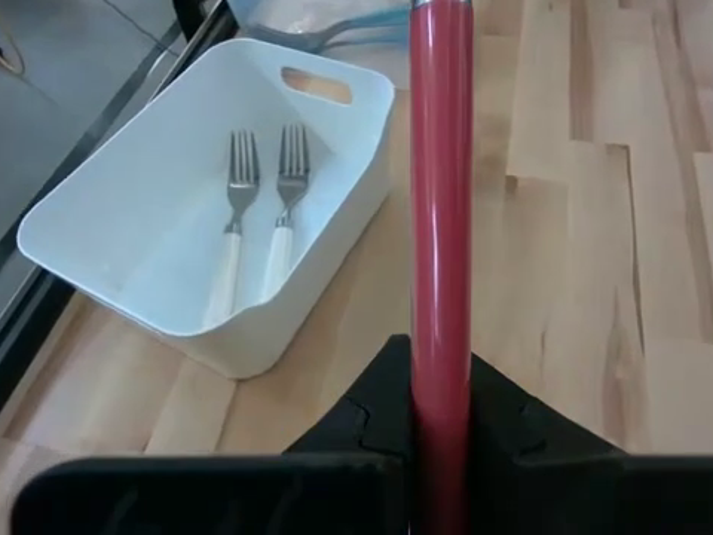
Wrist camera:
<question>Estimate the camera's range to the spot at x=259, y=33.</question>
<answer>42.4 cm</answer>
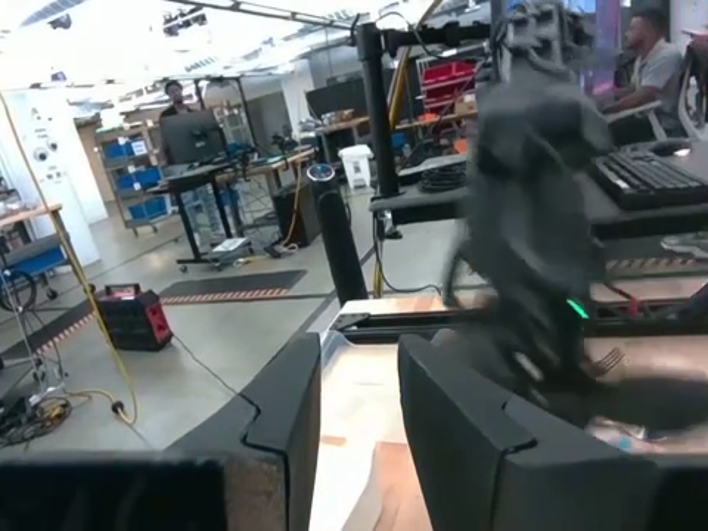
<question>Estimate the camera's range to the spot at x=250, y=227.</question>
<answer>524.4 cm</answer>
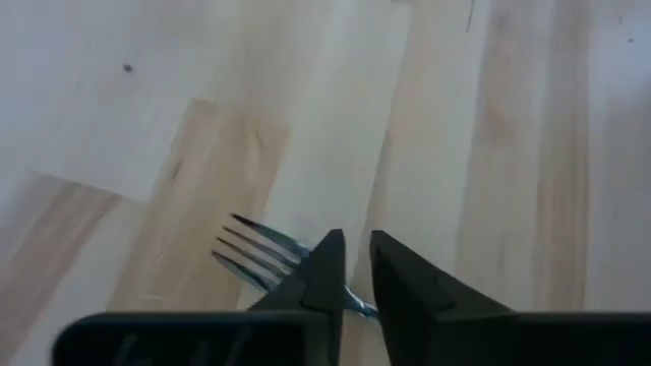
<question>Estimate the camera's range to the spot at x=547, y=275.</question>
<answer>16.5 cm</answer>
